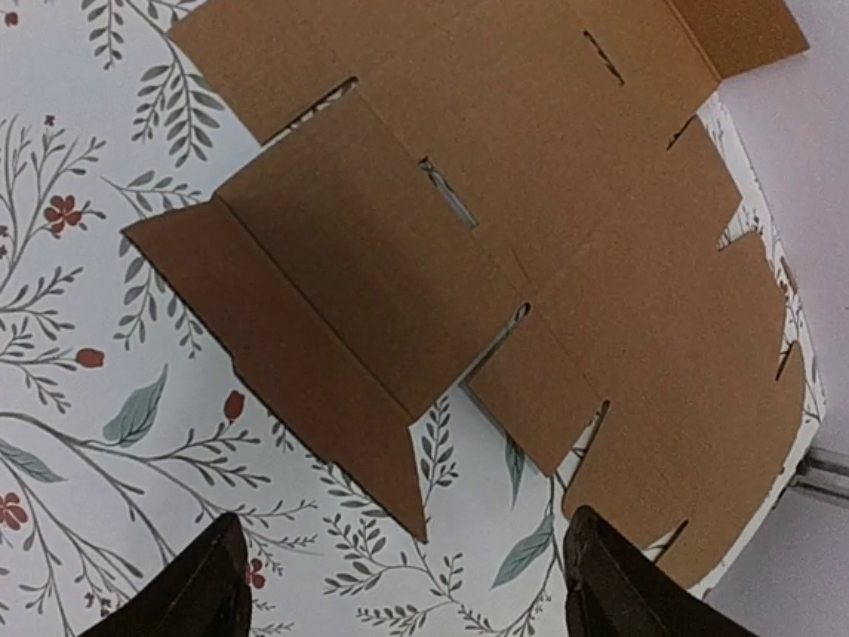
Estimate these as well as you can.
What is the forward (approach-axis) distance from the jaw tips to the paper box at (504, 156)? A rough figure will do. Use a full sentence.
Answer: Measured along the approach axis, the fingertips are short of the paper box at (504, 156) by 124 mm.
Does the direction the gripper faces take it within 30 mm of the paper box at (504, 156)? Reply YES or NO.
Answer: NO
